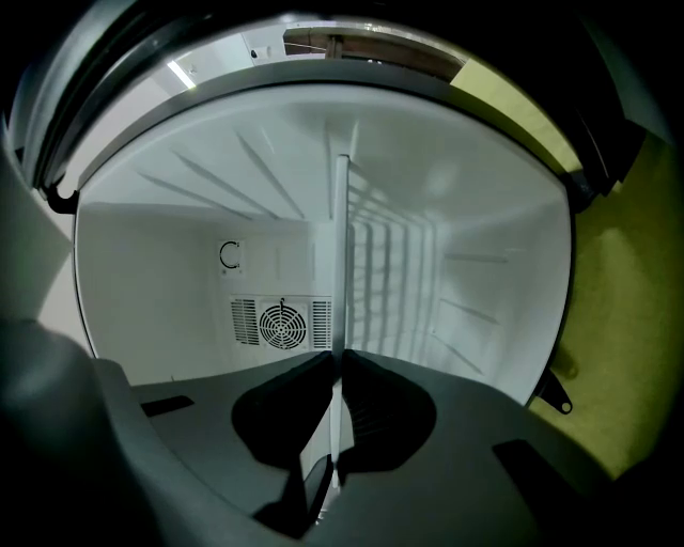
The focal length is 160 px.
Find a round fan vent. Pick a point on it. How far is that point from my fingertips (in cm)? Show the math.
Where the fingertips would meet: at (330, 345), depth ≈ 10.7 cm
Round fan vent: at (281, 322), depth ≈ 25.2 cm
Forward = object depth - fingertip depth = 25.2 - 10.7 = 14.5 cm
Right of the fingertips ≈ -9.0 cm
Down from the fingertips ≈ 3.5 cm
Total distance = √(forward² + right² + down²) = √(14.5² + (-9.0)² + 3.5²) = 17.4 cm
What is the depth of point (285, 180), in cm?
10.7
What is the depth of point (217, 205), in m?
0.137
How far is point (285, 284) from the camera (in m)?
0.252
